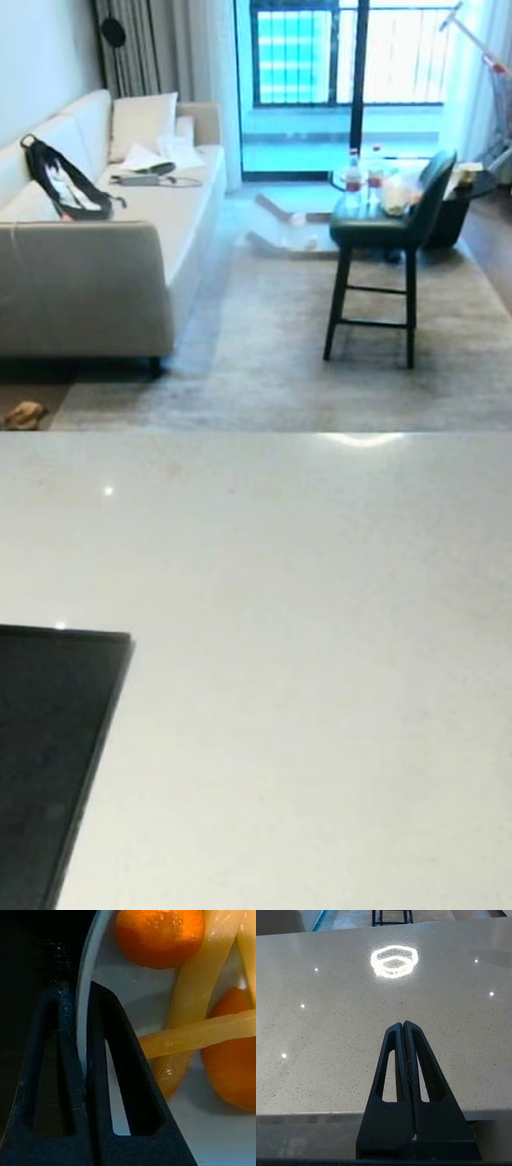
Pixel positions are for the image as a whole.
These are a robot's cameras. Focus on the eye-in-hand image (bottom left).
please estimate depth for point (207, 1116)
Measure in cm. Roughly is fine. 16 centimetres.
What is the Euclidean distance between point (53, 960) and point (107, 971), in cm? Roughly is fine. Roughly 2 centimetres in a straight line.
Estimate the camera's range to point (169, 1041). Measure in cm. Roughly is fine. The camera is 14 centimetres from point (169, 1041).
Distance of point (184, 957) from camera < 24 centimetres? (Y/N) Y
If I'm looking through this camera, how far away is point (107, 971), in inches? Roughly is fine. The camera is 6 inches from point (107, 971).
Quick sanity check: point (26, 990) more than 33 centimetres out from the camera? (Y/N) N
